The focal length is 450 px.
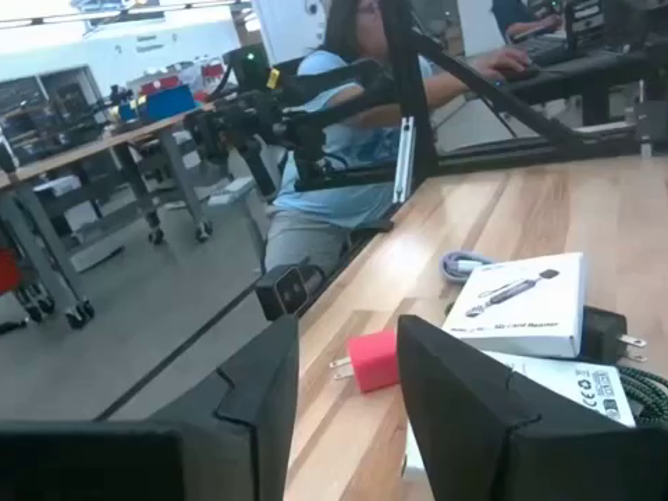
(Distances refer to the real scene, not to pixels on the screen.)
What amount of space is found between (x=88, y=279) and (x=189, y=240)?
835 mm

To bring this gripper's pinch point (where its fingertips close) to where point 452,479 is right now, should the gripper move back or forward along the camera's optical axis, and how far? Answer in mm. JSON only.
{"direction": "back", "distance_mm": 32}

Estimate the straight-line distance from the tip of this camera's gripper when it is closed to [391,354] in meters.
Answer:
0.239

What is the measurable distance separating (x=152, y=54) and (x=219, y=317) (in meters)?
3.040

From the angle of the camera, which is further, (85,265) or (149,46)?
(149,46)

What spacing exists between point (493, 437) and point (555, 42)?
1.310 m

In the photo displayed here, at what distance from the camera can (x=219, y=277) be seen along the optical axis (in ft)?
9.005

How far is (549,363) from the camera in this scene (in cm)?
27.8

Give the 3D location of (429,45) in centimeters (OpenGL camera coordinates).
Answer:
(14.7, 31.8, -71.2)

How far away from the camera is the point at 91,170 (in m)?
3.188

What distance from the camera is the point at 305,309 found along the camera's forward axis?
48.5 cm

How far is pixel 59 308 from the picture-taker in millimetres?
2740

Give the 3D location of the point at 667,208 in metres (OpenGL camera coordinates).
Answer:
(0.344, 0.044, -0.487)

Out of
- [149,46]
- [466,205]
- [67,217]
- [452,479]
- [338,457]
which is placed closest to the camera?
[452,479]

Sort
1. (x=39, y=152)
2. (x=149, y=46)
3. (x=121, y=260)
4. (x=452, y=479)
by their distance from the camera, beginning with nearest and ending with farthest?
(x=452, y=479) → (x=39, y=152) → (x=121, y=260) → (x=149, y=46)

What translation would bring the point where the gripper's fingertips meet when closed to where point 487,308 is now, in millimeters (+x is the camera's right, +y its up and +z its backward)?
(107, -23, -225)

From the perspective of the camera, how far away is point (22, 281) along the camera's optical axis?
8.939 ft

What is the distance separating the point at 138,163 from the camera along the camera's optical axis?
332.5 centimetres

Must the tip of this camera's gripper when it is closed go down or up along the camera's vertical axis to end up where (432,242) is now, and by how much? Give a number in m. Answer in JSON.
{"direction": "up", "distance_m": 0.028}

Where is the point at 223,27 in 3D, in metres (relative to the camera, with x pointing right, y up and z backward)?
(-1.102, 2.217, -4.426)

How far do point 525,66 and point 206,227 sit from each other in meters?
3.036

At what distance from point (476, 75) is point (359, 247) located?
0.338 metres

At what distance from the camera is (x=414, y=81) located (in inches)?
29.16

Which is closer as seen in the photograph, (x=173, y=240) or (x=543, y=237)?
(x=543, y=237)

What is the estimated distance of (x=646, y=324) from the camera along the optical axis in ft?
1.123

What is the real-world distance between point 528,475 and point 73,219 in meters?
3.838
